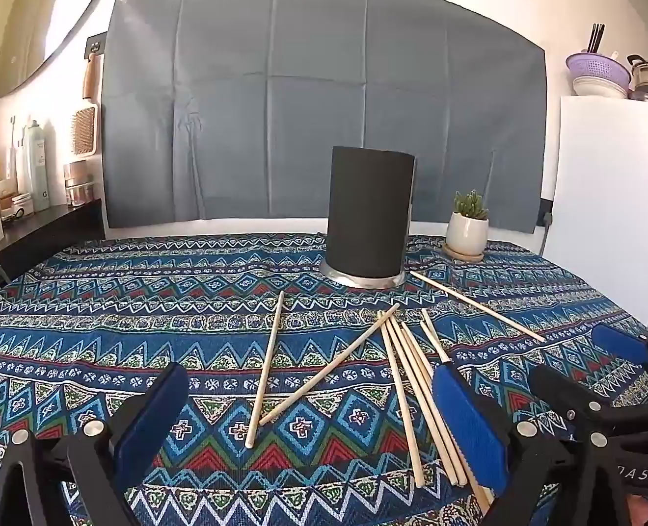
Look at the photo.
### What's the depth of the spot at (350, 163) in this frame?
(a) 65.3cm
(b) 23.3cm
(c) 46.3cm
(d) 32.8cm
d

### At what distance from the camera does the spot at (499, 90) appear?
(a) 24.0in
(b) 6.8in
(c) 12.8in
a

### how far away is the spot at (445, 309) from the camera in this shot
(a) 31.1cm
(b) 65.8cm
a

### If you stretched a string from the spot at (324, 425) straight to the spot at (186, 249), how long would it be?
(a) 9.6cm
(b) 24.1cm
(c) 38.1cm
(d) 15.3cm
c

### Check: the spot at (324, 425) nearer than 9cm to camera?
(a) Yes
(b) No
b

